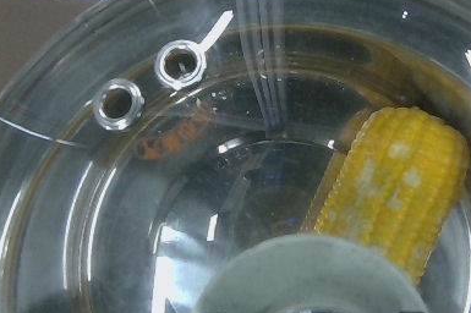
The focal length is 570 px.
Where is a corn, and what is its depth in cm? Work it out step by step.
Position in the image: (395, 181)
Edge pixels: (344, 160), (449, 211)
Apparent span = sqrt((449 - 344)^2 + (211 - 160)^2) = 117 px
Actual span: about 4.8 cm
Depth = focal length * actual span / apparent span = 570 * 4.8 / 117 = 23.4 cm
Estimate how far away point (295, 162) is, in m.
0.273
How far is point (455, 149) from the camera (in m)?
0.234
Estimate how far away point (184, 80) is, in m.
0.221
